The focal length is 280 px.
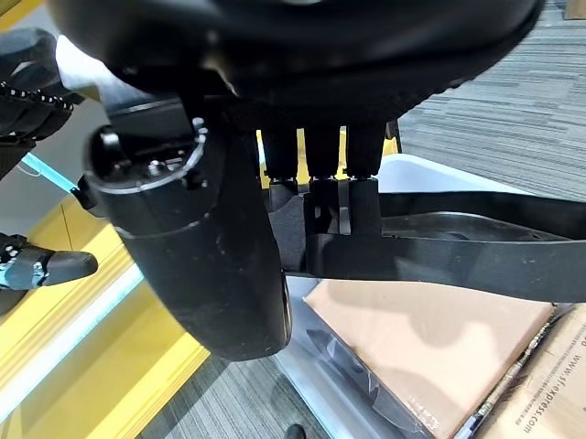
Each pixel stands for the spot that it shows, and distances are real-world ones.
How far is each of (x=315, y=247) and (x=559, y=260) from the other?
0.252ft

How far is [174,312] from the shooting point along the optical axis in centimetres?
6.9

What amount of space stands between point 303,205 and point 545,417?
1.336 feet

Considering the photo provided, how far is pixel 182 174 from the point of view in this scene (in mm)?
49

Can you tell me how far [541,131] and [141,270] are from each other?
4.398ft

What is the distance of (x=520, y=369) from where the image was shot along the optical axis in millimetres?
358

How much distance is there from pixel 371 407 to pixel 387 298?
0.560ft

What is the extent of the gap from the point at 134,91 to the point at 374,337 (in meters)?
0.494

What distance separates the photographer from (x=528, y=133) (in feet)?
3.258

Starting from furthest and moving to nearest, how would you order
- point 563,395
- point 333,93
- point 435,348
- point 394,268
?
1. point 435,348
2. point 563,395
3. point 394,268
4. point 333,93

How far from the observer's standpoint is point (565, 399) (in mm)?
303

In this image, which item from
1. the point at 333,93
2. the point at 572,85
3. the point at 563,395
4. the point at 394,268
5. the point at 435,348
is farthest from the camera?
the point at 572,85

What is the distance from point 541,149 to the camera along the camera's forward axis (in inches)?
36.90

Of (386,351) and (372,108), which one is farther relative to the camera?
(386,351)

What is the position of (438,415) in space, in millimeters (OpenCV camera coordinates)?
(197, 252, 373)

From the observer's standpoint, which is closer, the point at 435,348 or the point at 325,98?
the point at 325,98

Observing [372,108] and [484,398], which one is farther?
[484,398]

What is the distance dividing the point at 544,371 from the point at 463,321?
103 mm

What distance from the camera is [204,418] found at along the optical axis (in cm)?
90.4

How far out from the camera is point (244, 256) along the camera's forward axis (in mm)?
64

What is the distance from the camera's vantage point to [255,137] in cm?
7.2

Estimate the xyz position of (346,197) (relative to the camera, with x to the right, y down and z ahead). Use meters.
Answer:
(0.022, -0.013, 0.114)

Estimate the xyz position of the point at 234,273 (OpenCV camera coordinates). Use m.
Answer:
(-0.013, 0.010, 0.065)
